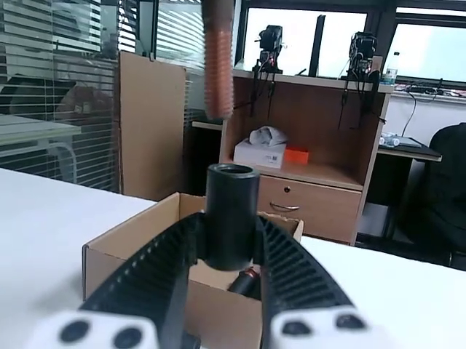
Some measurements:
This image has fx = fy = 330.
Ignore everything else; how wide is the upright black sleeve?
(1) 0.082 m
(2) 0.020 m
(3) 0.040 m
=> 2
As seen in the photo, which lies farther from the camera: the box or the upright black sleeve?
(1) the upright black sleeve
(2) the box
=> 2
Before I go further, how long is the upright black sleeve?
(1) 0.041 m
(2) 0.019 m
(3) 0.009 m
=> 1
